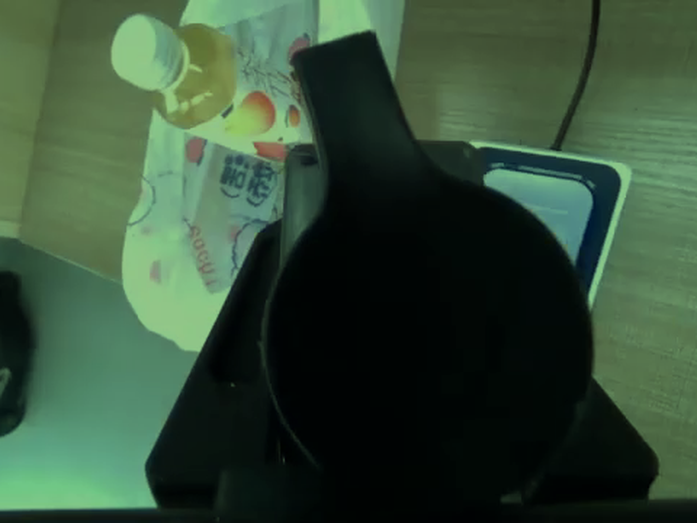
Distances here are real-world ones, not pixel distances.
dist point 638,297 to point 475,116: 167 mm.
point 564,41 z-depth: 338 mm.
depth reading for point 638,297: 314 mm.
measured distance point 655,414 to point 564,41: 256 mm.
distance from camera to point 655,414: 307 mm.
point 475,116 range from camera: 361 mm.
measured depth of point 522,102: 348 mm.
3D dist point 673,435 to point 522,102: 240 mm.
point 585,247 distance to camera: 315 mm.
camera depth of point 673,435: 304 mm.
